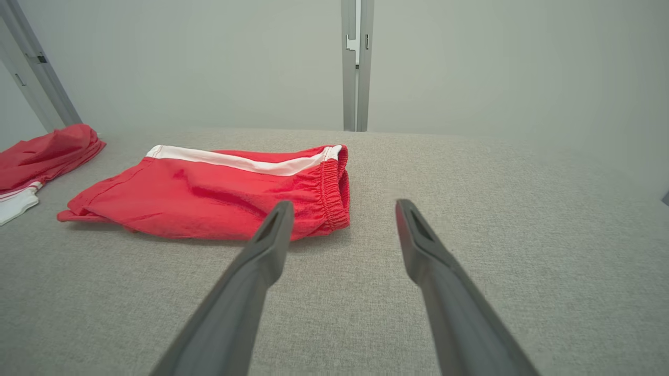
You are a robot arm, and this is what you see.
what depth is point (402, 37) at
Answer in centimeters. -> 65.3 centimeters
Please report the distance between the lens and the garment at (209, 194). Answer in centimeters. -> 27.8 centimeters
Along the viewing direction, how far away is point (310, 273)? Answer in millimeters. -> 230 millimeters
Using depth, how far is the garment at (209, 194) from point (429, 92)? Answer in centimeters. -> 65.6 centimeters
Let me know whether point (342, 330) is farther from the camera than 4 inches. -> yes
